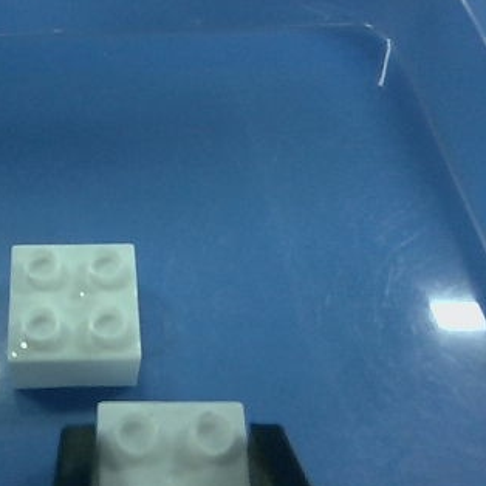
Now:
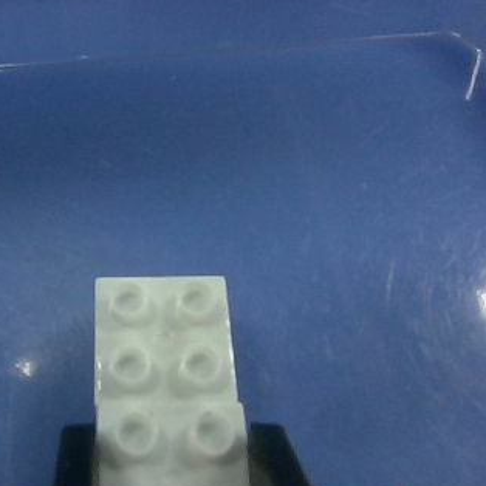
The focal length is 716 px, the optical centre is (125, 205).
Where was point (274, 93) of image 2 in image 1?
[201, 75]
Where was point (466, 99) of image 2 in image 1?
[379, 87]
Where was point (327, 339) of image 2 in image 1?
[236, 299]
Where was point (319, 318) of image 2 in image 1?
[230, 279]
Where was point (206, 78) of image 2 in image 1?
[138, 58]
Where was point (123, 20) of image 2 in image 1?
[60, 0]
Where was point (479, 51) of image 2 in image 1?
[389, 41]
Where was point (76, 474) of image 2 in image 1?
on the gripper
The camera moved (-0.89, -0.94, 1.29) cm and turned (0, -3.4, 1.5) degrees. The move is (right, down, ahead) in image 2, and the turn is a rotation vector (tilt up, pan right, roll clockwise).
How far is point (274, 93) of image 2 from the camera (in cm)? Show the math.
In image 1: (201, 75)
Lens distortion: small
Corrected for the turn = (201, 75) rotated by (0, 3.4, -1.5) degrees = (241, 71)
Shift in x = 241 − 274 = -33 px
Pixels from centre = 241 − 125 = 116 px
Depth = (focal length × move right − pixels from centre × move ahead) ÷ shift = (716 × (-0.89) − 116 × 1.29) ÷ (-33) = (-637.24 − 149.64) ÷ (-33) = -786.88 ÷ (-33) = 23.8 cm
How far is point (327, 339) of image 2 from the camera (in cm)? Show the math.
In image 1: (236, 299)
Lens distortion: small
Corrected for the turn = (236, 299) rotated by (0, 3.4, -1.5) degrees = (282, 297)
Shift in x = 282 − 327 = -45 px
Pixels from centre = 282 − 125 = 157 px
Depth = (focal length × move right − pixels from centre × move ahead) ÷ shift = (716 × (-0.89) − 157 × 1.29) ÷ (-45) = (-637.24 − 202.53) ÷ (-45) = -839.77 ÷ (-45) = 18.7 cm
